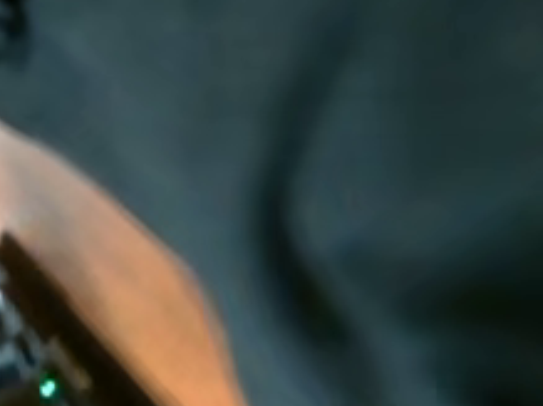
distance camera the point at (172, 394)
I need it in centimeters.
~35.1 centimeters

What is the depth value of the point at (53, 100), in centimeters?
~27.2 centimeters

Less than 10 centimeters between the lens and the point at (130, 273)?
No

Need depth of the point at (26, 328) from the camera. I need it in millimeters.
~443 millimeters

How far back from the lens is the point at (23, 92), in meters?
~0.289 meters

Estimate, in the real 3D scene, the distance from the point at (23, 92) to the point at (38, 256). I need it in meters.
~0.180 meters

